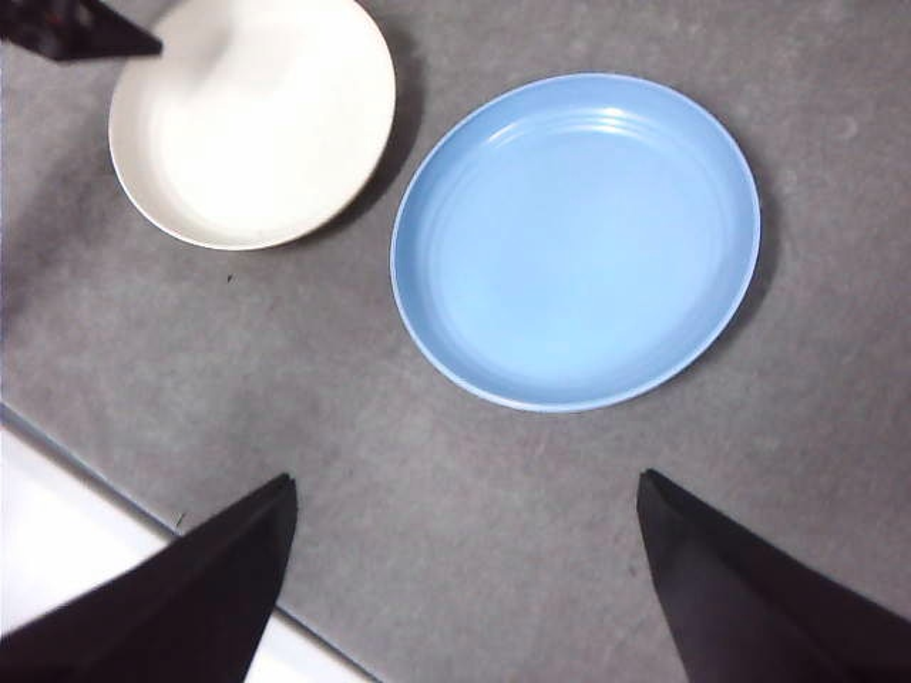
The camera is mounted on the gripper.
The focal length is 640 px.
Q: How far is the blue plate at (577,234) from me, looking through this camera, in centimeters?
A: 37.4 centimeters.
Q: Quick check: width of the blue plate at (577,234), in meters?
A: 0.197 meters.
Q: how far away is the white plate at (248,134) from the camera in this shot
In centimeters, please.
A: 47.3 centimeters.
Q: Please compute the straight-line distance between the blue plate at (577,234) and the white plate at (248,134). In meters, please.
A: 0.261 meters.
